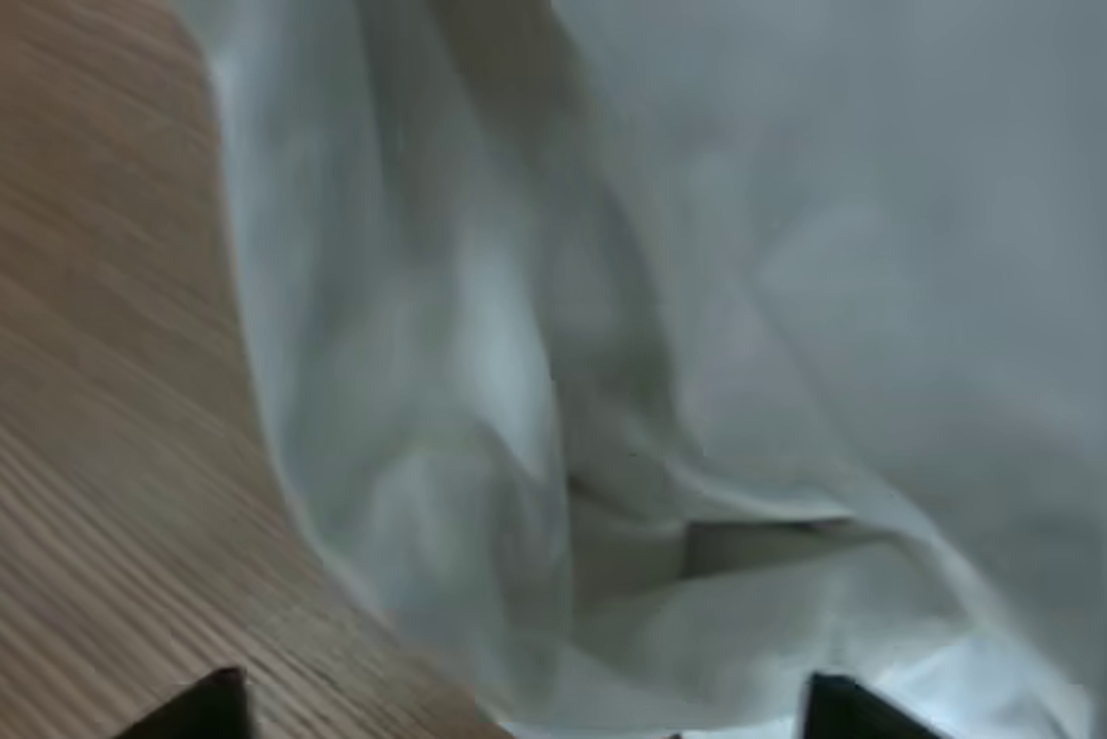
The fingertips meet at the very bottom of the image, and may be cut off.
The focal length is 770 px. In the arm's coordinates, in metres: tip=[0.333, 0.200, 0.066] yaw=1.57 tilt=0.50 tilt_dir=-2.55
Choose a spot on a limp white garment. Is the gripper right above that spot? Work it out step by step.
Limp white garment: at (775, 300)
Where the gripper would land: (644, 584)
Gap right in the image ~ 0.026 m
Gap up in the image ~ 0.060 m
Image right, in the arm's axes = (cos(yaw), sin(yaw)) = (cos(1.57), sin(1.57)) = (0.001, 1.000)
Image up, in the arm's axes = (-sin(yaw), cos(yaw)) = (-1.000, 0.001)
Move = gap right * image right + gap up * image up = 0.026 * (0.001, 1.000) + 0.060 * (-1.000, 0.001) = (-0.060, 0.026) m
Target = tip + move = (0.333, 0.200) + (-0.060, 0.026) = (0.273, 0.226) m
Length of the move = sqrt((-0.060)**2 + 0.026**2) = 0.065 m
Lined up (within 0.02 m)? 0.065 >= 0.02, so no
